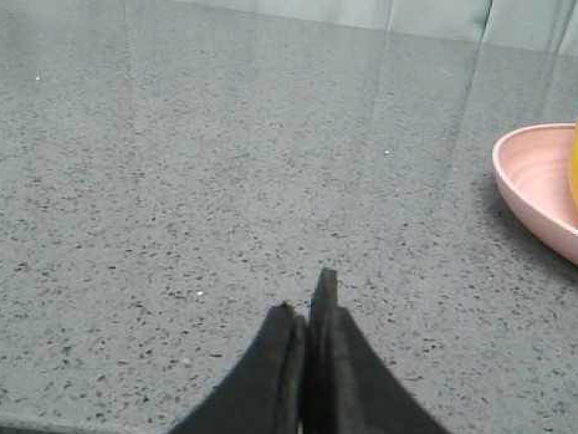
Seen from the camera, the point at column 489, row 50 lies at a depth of 705 millimetres.
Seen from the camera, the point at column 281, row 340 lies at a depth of 103 millimetres.
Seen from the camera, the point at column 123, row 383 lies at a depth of 198 millimetres.
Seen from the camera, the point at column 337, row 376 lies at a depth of 91 millimetres.
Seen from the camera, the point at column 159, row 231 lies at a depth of 279 millimetres.
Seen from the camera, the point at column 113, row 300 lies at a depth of 234 millimetres.
